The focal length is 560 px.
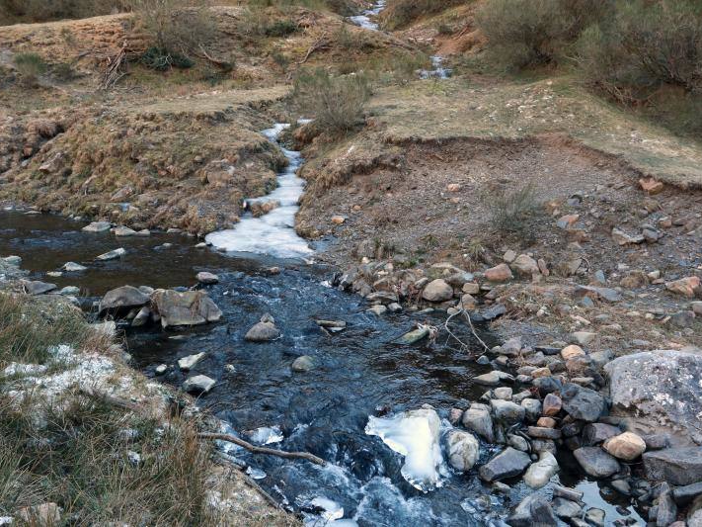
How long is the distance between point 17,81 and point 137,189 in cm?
844

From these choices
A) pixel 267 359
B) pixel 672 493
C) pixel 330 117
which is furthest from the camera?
pixel 330 117

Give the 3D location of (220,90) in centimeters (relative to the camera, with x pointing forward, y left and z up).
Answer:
(1506, 353, 468)

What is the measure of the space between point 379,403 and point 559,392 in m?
1.43

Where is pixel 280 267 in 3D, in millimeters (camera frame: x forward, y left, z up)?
(7483, 943, -53)

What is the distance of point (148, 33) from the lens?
18022mm

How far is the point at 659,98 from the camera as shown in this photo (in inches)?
421

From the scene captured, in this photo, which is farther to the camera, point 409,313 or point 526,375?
point 409,313

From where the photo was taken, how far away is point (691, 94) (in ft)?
33.7

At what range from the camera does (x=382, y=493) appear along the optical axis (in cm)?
358

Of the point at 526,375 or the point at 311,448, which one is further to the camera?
the point at 526,375

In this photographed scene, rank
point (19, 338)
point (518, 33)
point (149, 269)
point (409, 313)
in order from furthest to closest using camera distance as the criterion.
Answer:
point (518, 33) > point (149, 269) > point (409, 313) > point (19, 338)

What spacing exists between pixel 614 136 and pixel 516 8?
5.47m

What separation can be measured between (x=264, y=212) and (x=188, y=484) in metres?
7.01

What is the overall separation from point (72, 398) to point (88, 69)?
16127 mm

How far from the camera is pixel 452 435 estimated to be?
13.0 ft

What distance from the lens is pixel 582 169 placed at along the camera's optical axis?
837 centimetres

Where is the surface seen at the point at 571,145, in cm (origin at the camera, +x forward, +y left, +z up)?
(896, -353, 188)

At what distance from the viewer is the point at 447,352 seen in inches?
208

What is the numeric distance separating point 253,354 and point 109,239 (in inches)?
185

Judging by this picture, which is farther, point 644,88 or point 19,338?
point 644,88

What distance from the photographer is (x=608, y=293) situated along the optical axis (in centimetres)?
598

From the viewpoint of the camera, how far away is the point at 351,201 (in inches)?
354
